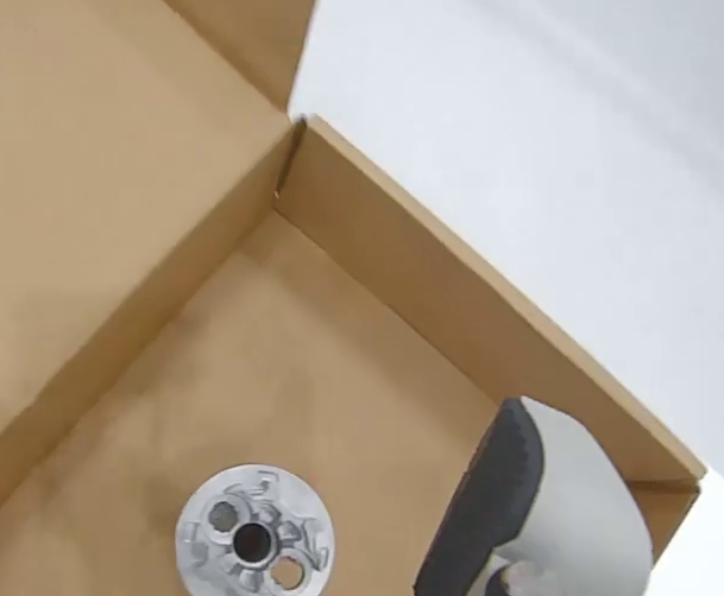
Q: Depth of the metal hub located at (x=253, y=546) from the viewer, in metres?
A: 0.185 metres.
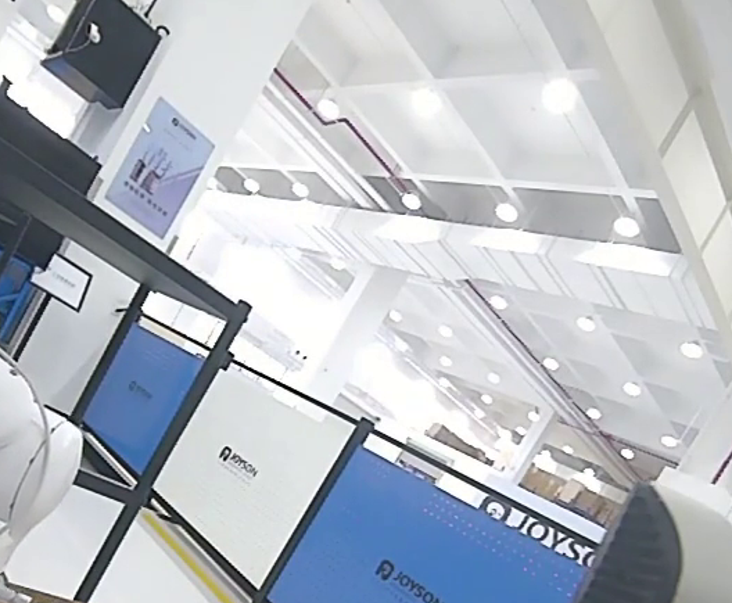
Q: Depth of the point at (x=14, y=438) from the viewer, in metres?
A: 0.374 metres.
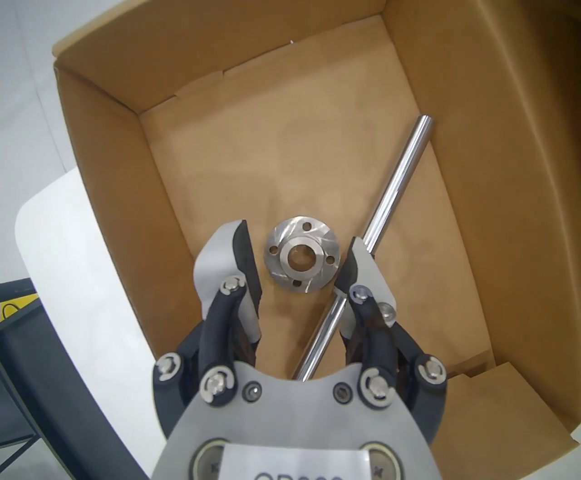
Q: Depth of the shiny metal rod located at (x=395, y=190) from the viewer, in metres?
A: 0.154 metres.
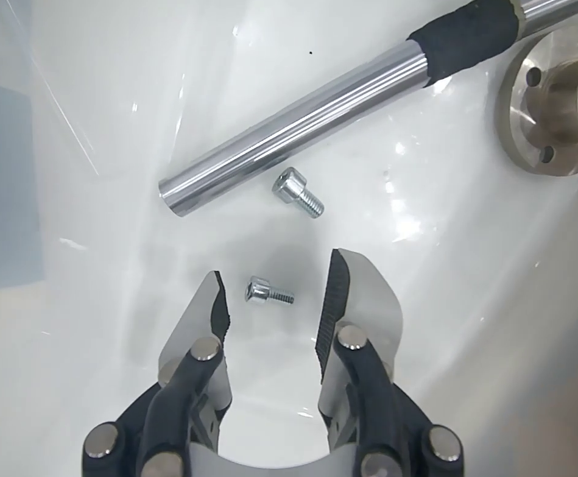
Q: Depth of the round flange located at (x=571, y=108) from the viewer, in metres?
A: 0.096 metres.
